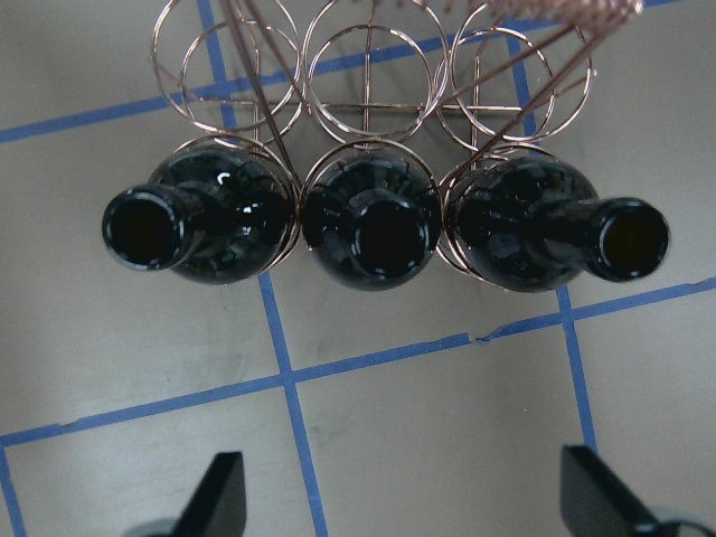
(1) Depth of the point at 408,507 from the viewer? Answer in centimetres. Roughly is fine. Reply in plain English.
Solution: Approximately 43 centimetres.
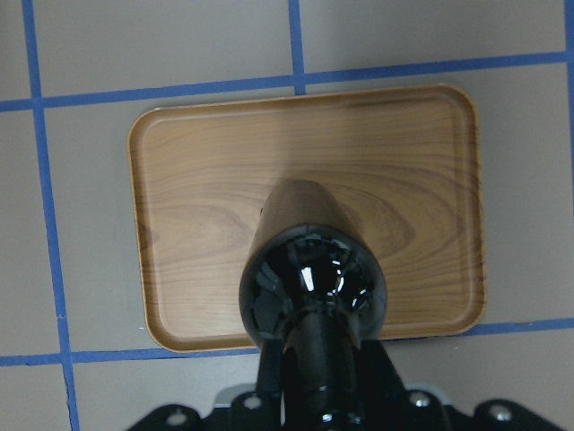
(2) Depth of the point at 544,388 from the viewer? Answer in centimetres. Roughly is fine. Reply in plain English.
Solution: Approximately 39 centimetres.
